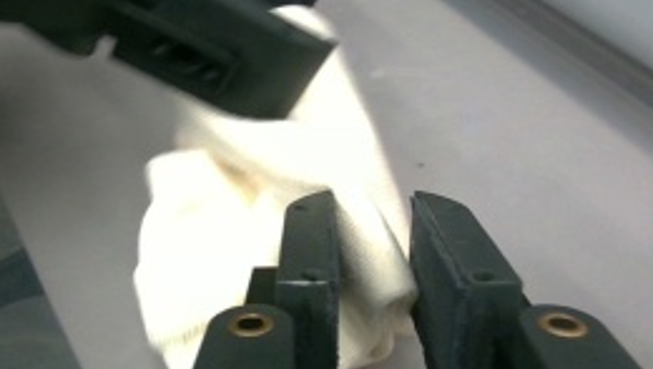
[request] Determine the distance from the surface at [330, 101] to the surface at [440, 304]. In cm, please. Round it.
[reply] 5 cm
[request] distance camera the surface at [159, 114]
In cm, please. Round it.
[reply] 17 cm
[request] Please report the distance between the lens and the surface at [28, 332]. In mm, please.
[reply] 138 mm
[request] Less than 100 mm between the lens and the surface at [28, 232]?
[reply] nope
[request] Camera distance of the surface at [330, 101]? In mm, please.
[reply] 110 mm
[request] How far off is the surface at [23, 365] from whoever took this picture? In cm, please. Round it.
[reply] 13 cm
